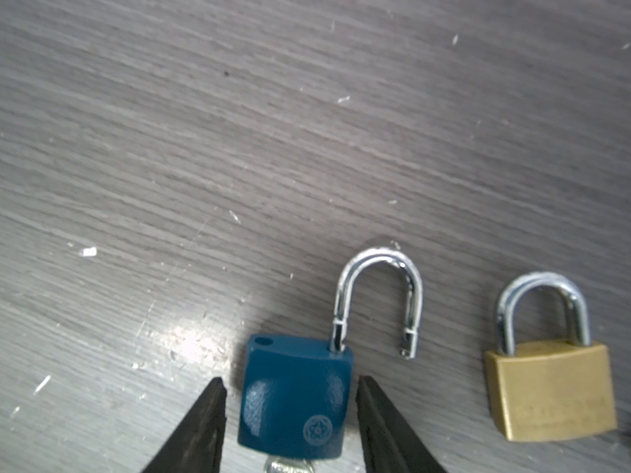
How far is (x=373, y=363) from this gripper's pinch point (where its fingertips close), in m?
0.033

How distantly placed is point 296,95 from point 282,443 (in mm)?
115

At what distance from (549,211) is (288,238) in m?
0.093

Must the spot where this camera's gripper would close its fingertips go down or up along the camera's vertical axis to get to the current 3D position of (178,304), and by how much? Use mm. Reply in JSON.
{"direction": "up", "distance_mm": 27}

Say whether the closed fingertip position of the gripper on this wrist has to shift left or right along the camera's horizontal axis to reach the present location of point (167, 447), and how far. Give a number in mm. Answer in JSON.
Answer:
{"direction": "left", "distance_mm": 27}

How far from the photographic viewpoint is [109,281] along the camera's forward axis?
3.90 inches

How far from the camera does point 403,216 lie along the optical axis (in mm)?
100

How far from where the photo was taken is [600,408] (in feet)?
0.312

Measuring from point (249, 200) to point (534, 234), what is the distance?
103mm

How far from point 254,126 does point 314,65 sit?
30mm

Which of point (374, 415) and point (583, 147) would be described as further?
point (583, 147)

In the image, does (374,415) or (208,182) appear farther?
(208,182)

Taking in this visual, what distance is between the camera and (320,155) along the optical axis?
0.099m

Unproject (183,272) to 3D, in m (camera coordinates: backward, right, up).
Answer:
(-0.100, -0.052, -0.013)

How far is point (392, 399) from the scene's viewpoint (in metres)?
0.103

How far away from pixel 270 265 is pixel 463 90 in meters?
0.091

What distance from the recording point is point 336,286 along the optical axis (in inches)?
3.96

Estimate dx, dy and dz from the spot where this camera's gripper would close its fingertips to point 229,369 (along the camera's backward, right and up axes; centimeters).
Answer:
(-0.8, -2.5, 0.2)

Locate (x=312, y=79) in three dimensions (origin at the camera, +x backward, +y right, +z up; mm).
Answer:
(-98, -2, 54)

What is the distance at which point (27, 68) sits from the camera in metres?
0.096

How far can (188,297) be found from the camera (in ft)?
0.328

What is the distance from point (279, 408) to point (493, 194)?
0.102 meters

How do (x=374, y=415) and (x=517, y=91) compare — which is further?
(x=517, y=91)

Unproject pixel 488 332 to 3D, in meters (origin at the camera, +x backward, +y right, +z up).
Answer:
(-0.103, 0.063, -0.033)

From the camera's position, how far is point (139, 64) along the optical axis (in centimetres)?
9.6
